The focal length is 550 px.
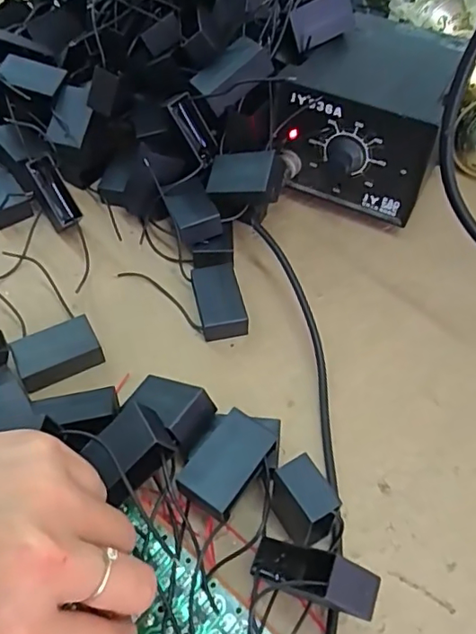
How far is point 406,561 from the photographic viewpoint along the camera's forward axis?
27.3 cm

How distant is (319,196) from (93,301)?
0.600 feet

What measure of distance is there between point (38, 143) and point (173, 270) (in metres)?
0.141

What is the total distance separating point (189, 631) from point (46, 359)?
0.542ft

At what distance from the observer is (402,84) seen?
1.178 ft

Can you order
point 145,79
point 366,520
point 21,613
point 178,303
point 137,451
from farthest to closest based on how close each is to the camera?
point 145,79 → point 178,303 → point 366,520 → point 137,451 → point 21,613

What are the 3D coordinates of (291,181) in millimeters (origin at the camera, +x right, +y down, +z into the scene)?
(40, -101, 409)

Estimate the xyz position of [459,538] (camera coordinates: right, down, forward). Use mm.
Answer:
(113, 113, 280)

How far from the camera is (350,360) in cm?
34.1

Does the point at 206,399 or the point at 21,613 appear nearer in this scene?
the point at 21,613

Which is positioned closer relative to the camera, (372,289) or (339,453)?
(339,453)

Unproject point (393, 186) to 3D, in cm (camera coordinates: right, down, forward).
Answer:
(10.8, -9.0, 37.9)

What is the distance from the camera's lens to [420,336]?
35.4cm

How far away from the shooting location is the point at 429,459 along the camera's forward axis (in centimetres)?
30.6

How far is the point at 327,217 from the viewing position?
41.9 cm

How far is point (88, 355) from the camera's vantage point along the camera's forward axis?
0.326 meters

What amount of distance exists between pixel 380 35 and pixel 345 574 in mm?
379

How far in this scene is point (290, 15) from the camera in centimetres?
37.8

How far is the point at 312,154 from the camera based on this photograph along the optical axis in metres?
0.391

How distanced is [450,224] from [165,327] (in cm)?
22.6

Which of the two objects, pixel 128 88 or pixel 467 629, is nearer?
pixel 467 629

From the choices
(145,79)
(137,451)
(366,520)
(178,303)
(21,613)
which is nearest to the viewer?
(21,613)

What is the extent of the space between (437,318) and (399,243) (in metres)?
0.069
